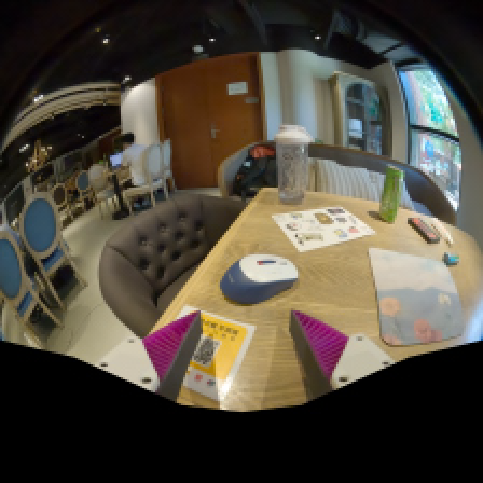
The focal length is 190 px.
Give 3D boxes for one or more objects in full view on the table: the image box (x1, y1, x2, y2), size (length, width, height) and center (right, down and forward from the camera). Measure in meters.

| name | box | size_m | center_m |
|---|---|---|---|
| blue and white computer mouse | [220, 254, 298, 304] | [0.103, 0.054, 0.036] | [0.026, 0.052, 0.255] |

